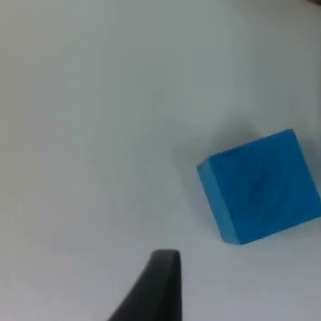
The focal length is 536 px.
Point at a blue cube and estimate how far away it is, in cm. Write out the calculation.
Location: (261, 187)
Edges: (243, 144), (276, 231)
Apparent size = sqrt((276 - 243)^2 + (231 - 144)^2) = 93 px
Actual size: about 4.8 cm
Depth = focal length * actual size / apparent size = 536 * 4.8 / 93 = 27.7 cm
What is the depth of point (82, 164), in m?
0.316
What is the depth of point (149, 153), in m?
0.323
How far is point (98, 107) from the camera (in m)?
0.324
